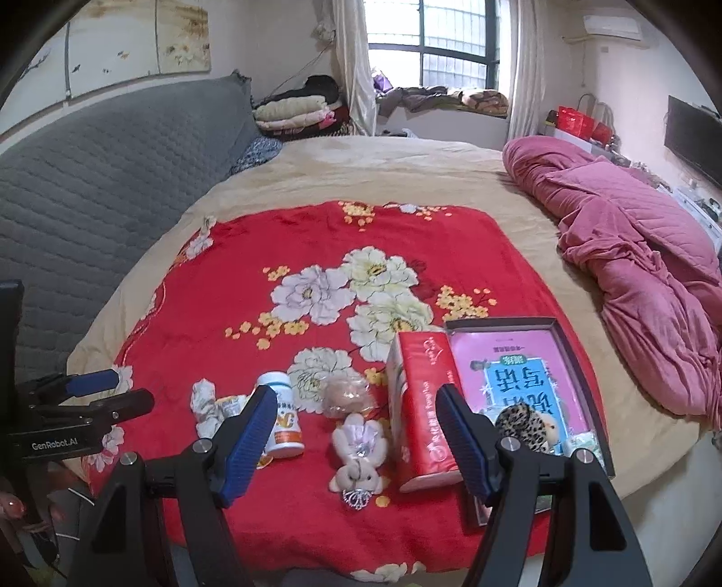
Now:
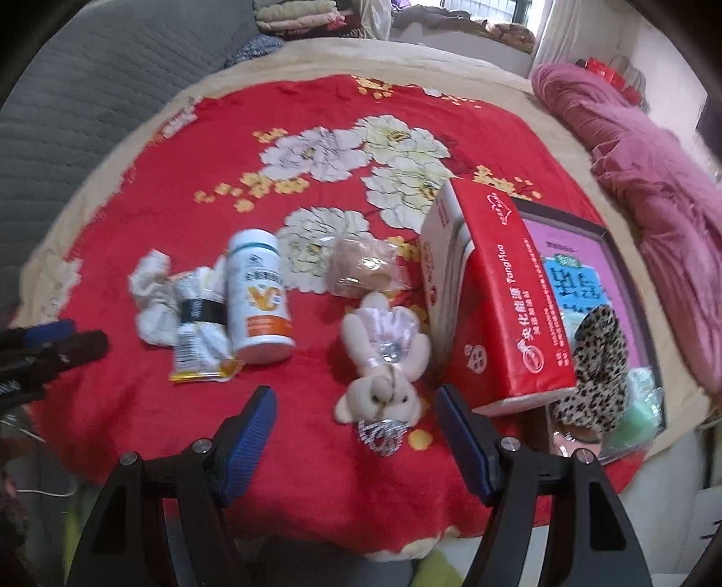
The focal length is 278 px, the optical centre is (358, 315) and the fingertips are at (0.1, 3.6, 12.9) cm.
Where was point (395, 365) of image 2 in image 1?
[364, 458]
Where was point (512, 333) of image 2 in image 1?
[425, 440]
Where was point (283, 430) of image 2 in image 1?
[298, 496]
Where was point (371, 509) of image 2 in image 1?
[351, 541]
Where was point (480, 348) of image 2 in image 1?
[407, 449]
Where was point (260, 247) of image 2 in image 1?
[279, 385]
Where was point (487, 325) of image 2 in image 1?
[410, 435]
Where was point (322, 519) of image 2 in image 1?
[319, 546]
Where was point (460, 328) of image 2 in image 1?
[401, 435]
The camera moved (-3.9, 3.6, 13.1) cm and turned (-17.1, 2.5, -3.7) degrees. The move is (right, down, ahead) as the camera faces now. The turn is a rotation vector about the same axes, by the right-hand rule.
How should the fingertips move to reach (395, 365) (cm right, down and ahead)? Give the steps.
In image 1: (364, 458)
Lens distortion: small
With the camera's turn undone = (364, 458) rotated by (17.1, -2.5, 3.7) degrees = (346, 364)
Parallax in x = 346 − 395 = -49 px
Pixels from centre = 346 − 358 = -12 px
Depth = (focal length × move right − pixels from centre × move ahead) ÷ parallax = (278 × (-3.9) − (-12) × 13.1) ÷ (-49) = (-1084.2 − (-157.2)) ÷ (-49) = -927 ÷ (-49) = 18.9 cm
Right of the camera = (x − centre x) × depth ÷ focal length = (395 − 358) × 18.9 ÷ 278 = 2.5 cm
Down from the camera = (y − centre y) × depth ÷ focal length = (365 − 315) × 18.9 ÷ 278 = 3.4 cm
Offset = (right, down, depth) − fingertips = (2.5, 3.4, 18.9) − (0.1, 3.6, 12.9) = (2.4, -0.2, 6.0) cm
Between the fingers? no
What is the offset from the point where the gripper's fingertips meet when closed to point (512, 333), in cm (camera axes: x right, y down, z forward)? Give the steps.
In image 1: (425, 440)
Lens distortion: too large to triangulate
Depth ≈ 13.9 cm
Right of the camera ≈ 8.7 cm
Down from the camera ≈ 1.0 cm
Offset = (right, down, depth) − fingertips = (8.7, 1.0, 13.9) − (0.1, 3.6, 12.9) = (8.6, -2.6, 1.0) cm
Between the fingers? no
